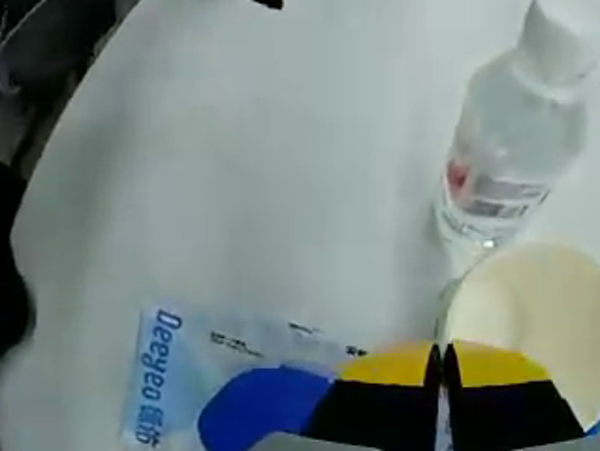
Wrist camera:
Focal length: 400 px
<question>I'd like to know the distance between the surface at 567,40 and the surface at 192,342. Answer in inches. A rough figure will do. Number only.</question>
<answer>10</answer>
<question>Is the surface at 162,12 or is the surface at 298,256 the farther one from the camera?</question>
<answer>surface at 162,12</answer>
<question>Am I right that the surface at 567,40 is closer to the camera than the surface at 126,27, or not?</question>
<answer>yes</answer>
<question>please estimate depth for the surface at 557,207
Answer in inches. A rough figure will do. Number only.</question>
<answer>10</answer>
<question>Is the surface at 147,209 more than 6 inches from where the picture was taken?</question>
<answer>yes</answer>
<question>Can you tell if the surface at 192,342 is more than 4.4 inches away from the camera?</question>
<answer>yes</answer>
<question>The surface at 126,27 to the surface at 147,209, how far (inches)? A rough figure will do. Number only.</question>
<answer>11</answer>
